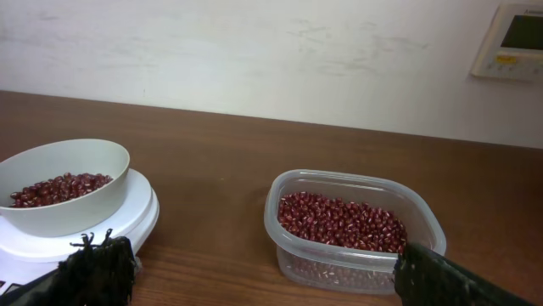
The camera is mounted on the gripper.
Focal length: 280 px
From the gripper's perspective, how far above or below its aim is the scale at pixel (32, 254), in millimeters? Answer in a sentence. Relative to where the jaws point in the wrist view, the scale at pixel (32, 254) is 111mm down.
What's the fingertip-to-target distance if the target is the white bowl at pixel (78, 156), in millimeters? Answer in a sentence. Distance from the claw tips to the white bowl at pixel (78, 156) is estimated at 314mm.
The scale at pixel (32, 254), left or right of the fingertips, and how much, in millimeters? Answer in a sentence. Measured sideways from the fingers, the position of the scale at pixel (32, 254) is 209mm to the left.
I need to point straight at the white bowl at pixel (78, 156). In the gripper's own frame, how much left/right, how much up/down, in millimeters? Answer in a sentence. To center the white bowl at pixel (78, 156) on the tool axis, the gripper moves 222mm to the left and 65mm down.
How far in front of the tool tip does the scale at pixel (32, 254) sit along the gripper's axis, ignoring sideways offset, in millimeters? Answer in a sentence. Along the tool axis, the scale at pixel (32, 254) sits beyond the tool tip by 108mm.
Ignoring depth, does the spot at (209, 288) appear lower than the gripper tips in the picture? Yes.
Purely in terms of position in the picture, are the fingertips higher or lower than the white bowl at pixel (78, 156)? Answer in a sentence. In the picture, the fingertips appear lower than the white bowl at pixel (78, 156).
